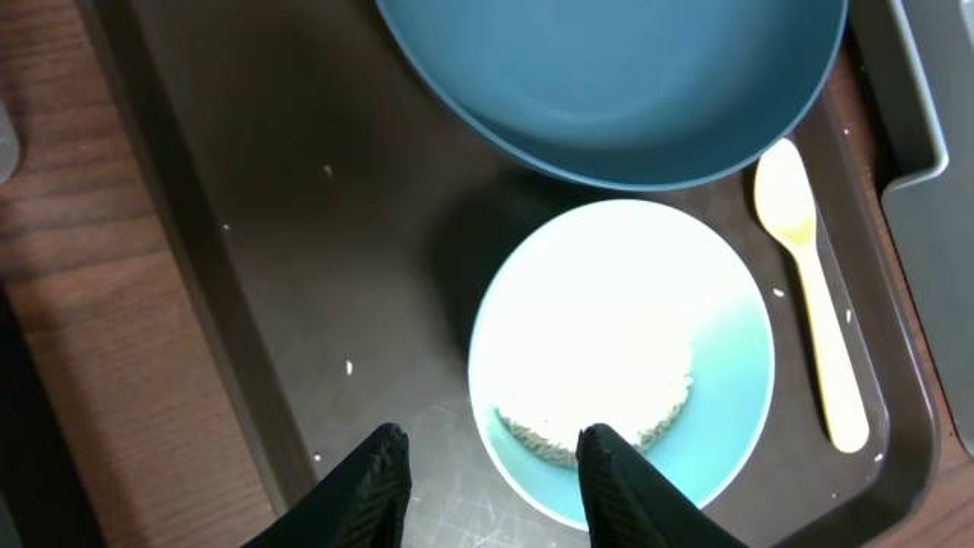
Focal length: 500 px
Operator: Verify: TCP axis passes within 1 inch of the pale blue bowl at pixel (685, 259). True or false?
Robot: False
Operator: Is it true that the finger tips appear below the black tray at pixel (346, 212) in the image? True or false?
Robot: True.
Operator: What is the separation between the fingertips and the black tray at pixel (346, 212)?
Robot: 5.4 inches from the fingertips.
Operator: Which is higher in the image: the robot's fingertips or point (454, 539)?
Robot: The robot's fingertips are higher in the image.
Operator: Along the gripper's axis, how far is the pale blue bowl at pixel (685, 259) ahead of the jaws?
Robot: 4.2 inches or so.
